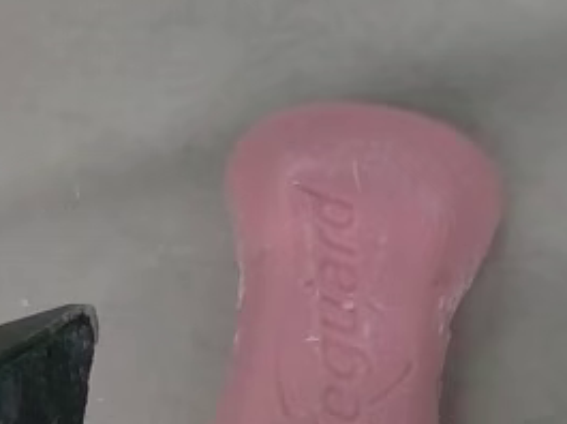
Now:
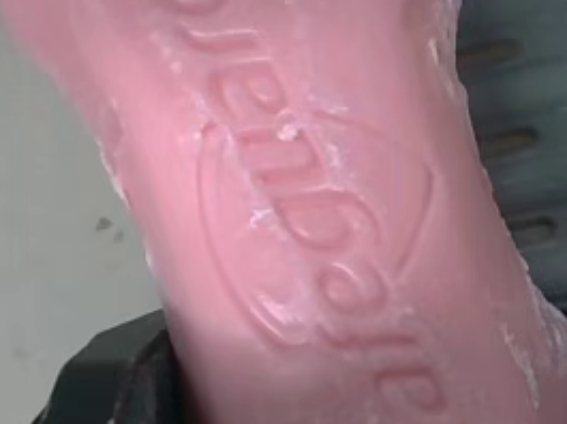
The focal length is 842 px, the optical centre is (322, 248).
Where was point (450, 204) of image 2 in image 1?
moved
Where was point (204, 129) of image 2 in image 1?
moved
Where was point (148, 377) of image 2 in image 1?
on the gripper
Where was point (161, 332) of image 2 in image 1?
on the gripper
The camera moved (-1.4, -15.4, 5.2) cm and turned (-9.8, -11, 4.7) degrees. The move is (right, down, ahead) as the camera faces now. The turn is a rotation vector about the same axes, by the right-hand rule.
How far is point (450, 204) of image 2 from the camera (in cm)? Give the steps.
Match in image 1: it moved, so can't triangulate
Estimated depth ≈ 7.7 cm
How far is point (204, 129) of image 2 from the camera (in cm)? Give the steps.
Match in image 1: it moved, so can't triangulate
Estimated depth ≈ 7.6 cm
